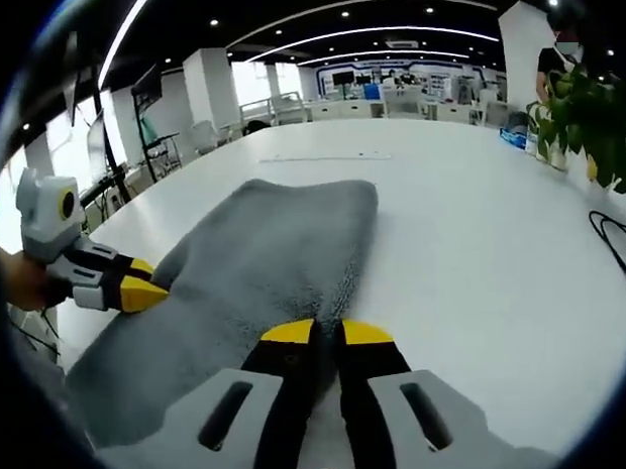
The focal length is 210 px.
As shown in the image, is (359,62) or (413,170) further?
(359,62)

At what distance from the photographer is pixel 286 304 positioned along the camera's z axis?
0.129m

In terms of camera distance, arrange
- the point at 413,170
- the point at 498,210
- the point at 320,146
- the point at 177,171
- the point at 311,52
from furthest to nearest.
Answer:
the point at 311,52 > the point at 177,171 > the point at 320,146 > the point at 413,170 > the point at 498,210

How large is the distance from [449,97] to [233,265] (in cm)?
357.2

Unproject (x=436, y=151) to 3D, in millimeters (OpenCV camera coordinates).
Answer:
(254, -169, 365)

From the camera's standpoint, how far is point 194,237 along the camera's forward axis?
19.5 centimetres

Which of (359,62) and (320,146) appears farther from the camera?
(359,62)

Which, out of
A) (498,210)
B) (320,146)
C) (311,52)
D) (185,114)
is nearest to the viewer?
(498,210)

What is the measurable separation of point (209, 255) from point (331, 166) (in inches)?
10.28

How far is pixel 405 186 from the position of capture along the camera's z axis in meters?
0.262

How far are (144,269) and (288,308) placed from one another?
157mm

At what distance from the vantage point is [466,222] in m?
0.181

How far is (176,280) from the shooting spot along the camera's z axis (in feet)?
0.520

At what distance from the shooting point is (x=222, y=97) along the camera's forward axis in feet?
11.648

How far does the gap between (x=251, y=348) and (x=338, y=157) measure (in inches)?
14.51

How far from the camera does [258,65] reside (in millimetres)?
4632

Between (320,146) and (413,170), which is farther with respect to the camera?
(320,146)

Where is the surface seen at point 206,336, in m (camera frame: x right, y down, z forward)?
(-0.070, 0.067, 0.116)

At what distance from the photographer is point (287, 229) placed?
0.184 meters

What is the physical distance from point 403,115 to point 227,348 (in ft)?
8.948

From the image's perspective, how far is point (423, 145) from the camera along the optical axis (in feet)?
1.333

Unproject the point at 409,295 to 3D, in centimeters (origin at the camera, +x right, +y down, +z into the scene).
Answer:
(6.7, 4.3, 13.5)
